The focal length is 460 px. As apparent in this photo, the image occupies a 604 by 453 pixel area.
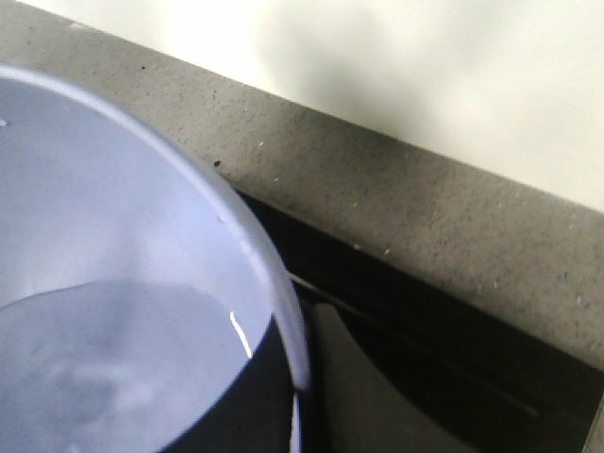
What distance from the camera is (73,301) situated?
0.150 meters

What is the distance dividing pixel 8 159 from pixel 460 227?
0.295 meters

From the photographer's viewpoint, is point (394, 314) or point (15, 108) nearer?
point (15, 108)

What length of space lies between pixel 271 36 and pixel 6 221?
0.917ft

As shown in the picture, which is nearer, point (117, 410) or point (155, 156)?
point (155, 156)

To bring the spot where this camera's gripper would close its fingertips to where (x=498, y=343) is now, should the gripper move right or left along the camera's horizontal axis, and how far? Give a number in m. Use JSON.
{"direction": "right", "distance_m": 0.124}

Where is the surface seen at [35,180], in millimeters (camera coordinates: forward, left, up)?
(139, 81, 11)

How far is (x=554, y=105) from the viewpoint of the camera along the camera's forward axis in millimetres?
292

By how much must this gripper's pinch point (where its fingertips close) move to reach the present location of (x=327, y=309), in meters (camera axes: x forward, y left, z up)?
(-0.004, -0.005, 0.009)

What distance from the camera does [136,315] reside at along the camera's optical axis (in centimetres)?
14.7

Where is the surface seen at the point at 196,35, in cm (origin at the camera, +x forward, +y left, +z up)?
(42.8, 10.0, 16.7)

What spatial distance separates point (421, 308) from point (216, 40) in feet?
0.953

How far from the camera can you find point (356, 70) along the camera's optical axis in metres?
0.358

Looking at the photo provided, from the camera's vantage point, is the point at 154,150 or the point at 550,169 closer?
the point at 154,150

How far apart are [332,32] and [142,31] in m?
0.236

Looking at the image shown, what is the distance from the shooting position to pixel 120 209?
0.459ft

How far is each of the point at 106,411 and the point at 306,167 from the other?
0.286 meters

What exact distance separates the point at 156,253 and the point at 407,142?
303mm

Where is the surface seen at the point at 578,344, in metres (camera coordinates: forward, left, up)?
(0.295, -0.172, -0.081)

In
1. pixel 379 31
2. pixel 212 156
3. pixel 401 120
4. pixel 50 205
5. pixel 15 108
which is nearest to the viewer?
pixel 15 108

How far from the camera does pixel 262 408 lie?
0.072m

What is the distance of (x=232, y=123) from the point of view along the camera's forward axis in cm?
44.5

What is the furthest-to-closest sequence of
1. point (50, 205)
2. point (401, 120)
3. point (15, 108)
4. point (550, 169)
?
1. point (401, 120)
2. point (550, 169)
3. point (50, 205)
4. point (15, 108)

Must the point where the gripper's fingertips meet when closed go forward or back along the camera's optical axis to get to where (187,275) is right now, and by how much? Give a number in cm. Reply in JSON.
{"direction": "forward", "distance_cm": 2.4}

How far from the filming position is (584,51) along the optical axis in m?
0.253

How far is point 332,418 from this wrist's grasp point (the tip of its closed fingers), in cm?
4.7

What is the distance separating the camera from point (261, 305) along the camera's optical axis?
12.7cm
